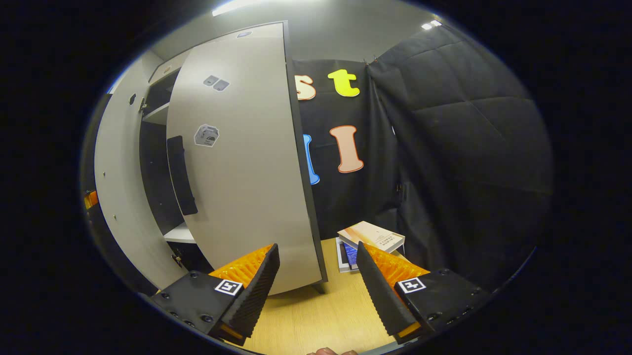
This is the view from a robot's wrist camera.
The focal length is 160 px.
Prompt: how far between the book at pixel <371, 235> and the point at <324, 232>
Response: 307 mm

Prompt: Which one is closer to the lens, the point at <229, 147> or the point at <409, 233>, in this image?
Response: The point at <229, 147>

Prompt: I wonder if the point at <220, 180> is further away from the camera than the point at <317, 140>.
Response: No

